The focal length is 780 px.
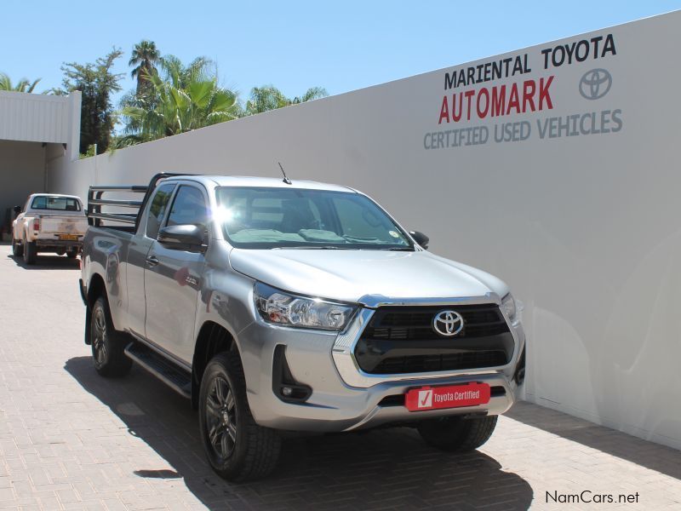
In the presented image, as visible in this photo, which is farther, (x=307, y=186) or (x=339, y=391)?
(x=307, y=186)

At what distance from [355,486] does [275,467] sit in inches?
20.7

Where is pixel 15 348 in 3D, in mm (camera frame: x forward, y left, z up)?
(8719, 3627, -1041)

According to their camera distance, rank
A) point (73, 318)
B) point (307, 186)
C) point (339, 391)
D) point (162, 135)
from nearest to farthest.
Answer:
point (339, 391), point (307, 186), point (73, 318), point (162, 135)

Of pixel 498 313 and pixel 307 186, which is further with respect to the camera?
pixel 307 186

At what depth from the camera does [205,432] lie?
4.97m

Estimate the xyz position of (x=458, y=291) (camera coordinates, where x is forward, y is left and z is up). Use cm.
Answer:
(453, -68, -21)

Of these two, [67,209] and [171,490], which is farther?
[67,209]

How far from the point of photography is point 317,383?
417 centimetres

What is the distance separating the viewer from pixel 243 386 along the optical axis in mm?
4508

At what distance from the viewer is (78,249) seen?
64.4 ft

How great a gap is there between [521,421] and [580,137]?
7.98ft

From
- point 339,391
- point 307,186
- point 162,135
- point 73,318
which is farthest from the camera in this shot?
point 162,135

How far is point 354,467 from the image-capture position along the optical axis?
5168 millimetres

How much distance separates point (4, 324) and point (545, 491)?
7.94 m

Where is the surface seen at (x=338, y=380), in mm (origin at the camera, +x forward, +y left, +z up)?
(4145, 11, -662)

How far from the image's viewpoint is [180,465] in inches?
201

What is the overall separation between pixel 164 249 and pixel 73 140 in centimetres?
2762

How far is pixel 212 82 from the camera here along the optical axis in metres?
30.6

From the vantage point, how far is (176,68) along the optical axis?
3381 centimetres

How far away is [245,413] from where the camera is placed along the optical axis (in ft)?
14.7

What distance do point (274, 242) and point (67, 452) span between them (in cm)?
198

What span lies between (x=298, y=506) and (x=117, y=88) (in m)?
46.7
